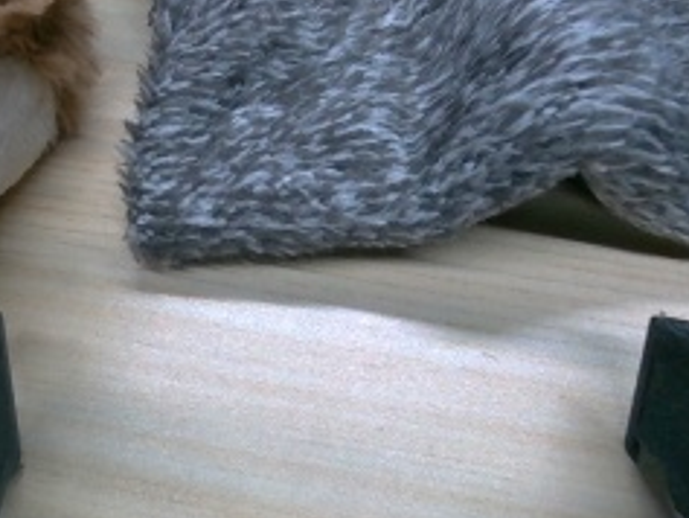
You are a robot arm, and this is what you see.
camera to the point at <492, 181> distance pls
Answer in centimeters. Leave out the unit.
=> 9.7
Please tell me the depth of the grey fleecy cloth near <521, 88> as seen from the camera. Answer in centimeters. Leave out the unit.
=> 9.5
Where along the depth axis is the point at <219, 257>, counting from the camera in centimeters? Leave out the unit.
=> 11.0
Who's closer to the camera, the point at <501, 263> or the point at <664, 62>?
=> point at <664, 62>
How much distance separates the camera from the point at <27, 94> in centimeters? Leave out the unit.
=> 10.0
